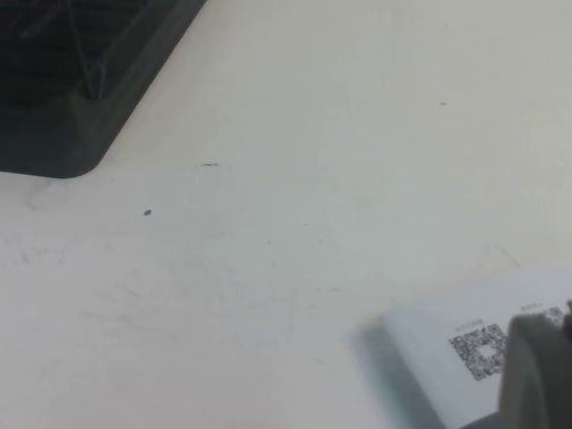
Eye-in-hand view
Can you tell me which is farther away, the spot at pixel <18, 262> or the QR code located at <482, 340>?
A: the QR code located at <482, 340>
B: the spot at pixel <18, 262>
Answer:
B
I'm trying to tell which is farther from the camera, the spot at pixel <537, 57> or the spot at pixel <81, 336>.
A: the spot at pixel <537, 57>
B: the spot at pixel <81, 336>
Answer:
A
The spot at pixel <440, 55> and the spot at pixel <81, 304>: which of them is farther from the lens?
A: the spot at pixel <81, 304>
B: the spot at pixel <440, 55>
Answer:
B
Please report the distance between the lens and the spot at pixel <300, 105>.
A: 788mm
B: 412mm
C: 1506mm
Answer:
B
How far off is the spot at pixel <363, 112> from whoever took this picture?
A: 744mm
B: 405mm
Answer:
B
